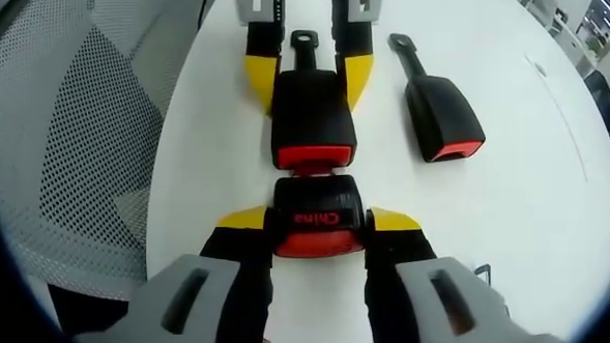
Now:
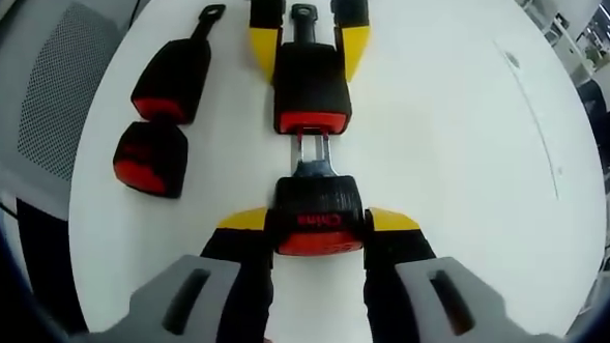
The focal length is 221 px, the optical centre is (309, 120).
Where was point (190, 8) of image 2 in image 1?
hidden
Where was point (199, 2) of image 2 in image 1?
hidden
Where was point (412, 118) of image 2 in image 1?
[496, 138]
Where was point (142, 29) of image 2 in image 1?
[209, 50]
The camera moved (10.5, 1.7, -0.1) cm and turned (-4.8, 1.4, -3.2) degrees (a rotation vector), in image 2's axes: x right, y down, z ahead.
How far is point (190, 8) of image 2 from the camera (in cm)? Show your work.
Match in image 1: hidden, so can't triangulate
Depth by eye: about 22.6 cm
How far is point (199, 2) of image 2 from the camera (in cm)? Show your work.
Match in image 1: hidden, so can't triangulate
Depth by eye: about 23.3 cm
